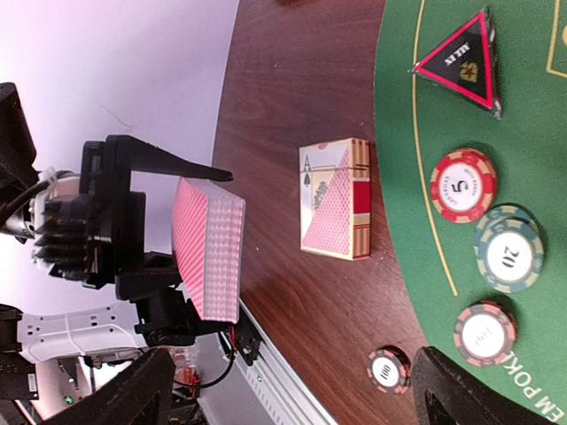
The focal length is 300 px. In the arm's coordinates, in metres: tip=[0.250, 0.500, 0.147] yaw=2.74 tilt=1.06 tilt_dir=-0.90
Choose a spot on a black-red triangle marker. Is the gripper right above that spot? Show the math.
Black-red triangle marker: at (462, 64)
Where the gripper would land: (464, 297)
Offset right in the image ≈ 0.014 m
Offset up in the image ≈ 0.138 m
Image right, in the arm's axes = (cos(yaw), sin(yaw)) = (cos(2.74), sin(2.74)) = (-0.920, 0.391)
Image up, in the arm's axes = (-sin(yaw), cos(yaw)) = (-0.391, -0.920)
Move = offset right × image right + offset up × image up = 0.014 × (-0.920, 0.391) + 0.138 × (-0.391, -0.920) = (-0.067, -0.121) m
New position = tip + move = (0.250, 0.500) + (-0.067, -0.121) = (0.183, 0.379) m
Distance to move = √((-0.067)² + (-0.121)²) = 0.138 m
Lined up (within 0.02 m)? 0.138 ≥ 0.02, so no
